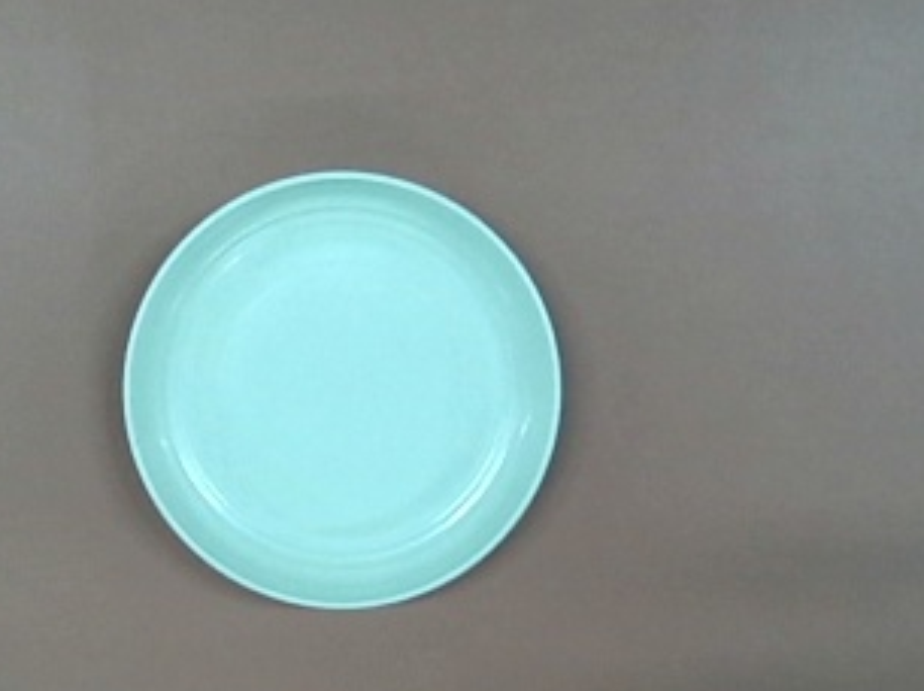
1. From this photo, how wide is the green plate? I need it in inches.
7.9in
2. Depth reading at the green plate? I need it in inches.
21.8in
